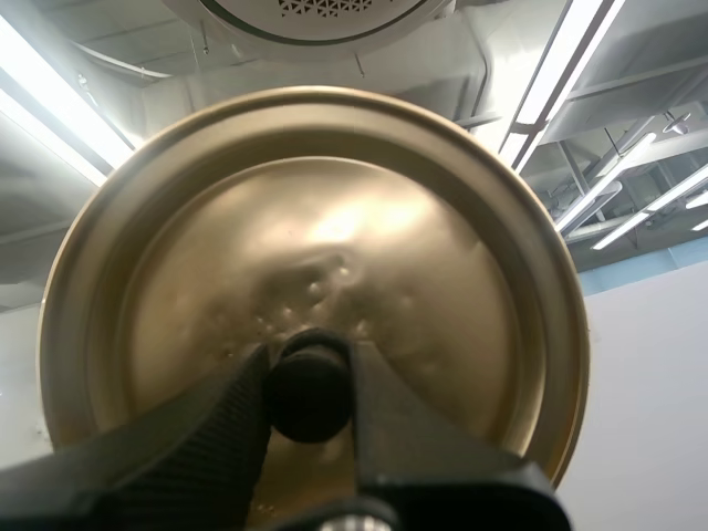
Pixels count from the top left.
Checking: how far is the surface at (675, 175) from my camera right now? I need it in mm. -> About 4180 mm.
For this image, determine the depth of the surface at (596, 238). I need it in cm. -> About 463 cm.
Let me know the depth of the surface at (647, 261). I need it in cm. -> About 491 cm.
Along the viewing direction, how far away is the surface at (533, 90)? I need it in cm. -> About 179 cm.
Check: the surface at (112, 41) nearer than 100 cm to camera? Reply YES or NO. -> NO.
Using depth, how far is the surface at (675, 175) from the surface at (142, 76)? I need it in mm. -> About 4654 mm.
